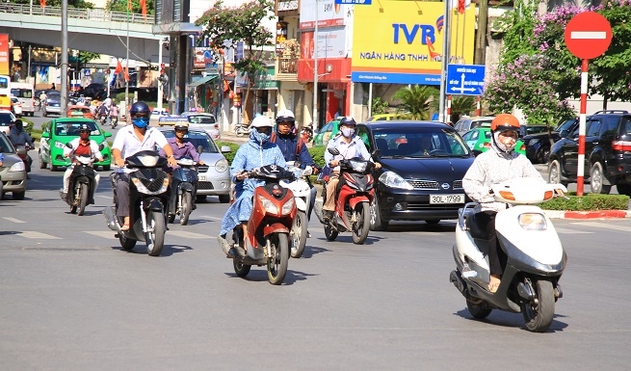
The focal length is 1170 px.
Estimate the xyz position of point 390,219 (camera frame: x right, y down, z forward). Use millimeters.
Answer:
(1148, 515, 17812)

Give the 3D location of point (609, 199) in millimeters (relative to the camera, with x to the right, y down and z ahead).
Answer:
(5195, 255, 20609)

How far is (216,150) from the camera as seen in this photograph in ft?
85.6

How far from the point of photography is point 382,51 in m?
62.3

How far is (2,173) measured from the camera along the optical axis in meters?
25.0

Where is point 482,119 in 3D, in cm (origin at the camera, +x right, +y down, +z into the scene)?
(577, -230, 4034)

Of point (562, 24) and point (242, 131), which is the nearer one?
point (562, 24)

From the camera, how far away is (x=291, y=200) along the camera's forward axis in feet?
36.0

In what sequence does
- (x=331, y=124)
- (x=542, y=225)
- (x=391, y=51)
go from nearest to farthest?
(x=542, y=225) < (x=331, y=124) < (x=391, y=51)

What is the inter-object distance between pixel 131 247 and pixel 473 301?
6.20m

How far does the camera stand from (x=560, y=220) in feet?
66.1

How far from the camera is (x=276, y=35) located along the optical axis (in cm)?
7856

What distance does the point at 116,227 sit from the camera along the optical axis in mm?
14094

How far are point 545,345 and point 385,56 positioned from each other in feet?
180

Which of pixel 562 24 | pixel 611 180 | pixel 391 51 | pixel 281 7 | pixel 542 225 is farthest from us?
pixel 281 7

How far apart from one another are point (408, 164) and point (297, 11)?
57.0 meters

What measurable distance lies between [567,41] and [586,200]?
2840 millimetres

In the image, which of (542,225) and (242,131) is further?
(242,131)

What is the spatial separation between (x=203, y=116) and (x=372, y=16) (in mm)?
12765

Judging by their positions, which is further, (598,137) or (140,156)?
(598,137)

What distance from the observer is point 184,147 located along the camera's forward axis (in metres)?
20.3

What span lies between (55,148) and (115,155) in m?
24.4

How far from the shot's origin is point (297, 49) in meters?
72.6
